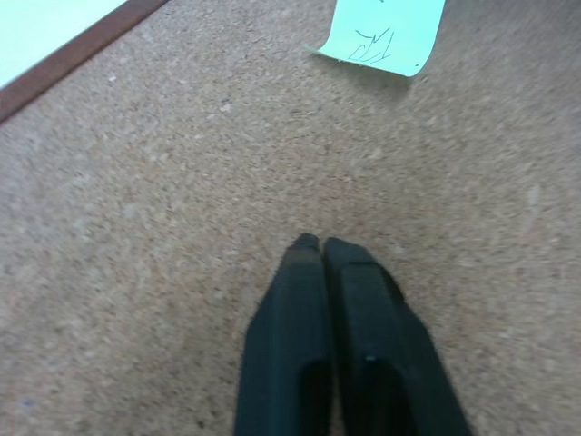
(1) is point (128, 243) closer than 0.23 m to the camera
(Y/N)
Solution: Y.
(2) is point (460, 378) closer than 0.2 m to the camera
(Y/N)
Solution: Y.
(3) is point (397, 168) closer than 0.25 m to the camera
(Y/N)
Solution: Y.
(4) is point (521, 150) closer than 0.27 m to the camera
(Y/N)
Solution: Y.
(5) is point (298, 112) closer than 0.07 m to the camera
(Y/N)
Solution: N.
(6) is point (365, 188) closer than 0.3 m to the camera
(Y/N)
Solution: Y.
